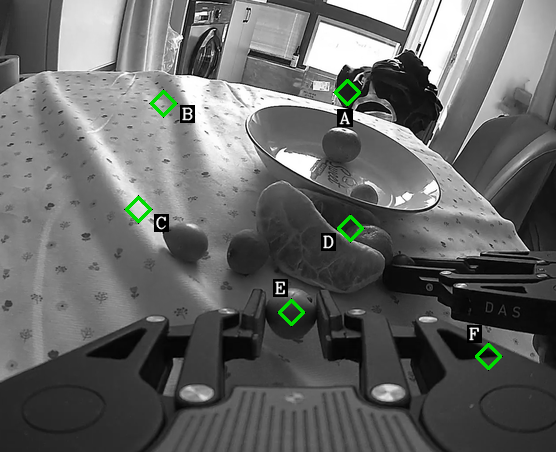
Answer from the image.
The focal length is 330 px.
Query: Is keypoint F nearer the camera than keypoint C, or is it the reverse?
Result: Closer: keypoint F
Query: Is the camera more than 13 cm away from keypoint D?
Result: Yes.
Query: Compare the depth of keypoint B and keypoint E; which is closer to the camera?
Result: keypoint E
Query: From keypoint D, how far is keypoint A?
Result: They're about 115.7 cm apart.
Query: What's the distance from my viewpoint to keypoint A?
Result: It's about 122.8 cm away.
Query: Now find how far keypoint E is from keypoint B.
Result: Approximately 36.3 cm.
